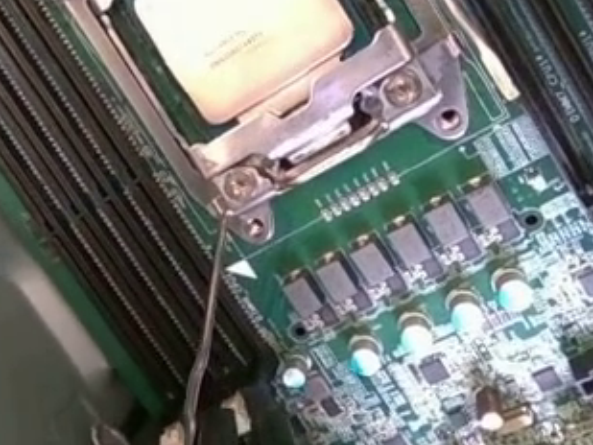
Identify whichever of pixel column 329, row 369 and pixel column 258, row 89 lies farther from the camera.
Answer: pixel column 329, row 369
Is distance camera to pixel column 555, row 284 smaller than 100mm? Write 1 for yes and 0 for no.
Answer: 0
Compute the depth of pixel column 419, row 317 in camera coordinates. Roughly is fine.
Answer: about 203mm
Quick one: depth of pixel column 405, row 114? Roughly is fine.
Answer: about 183mm
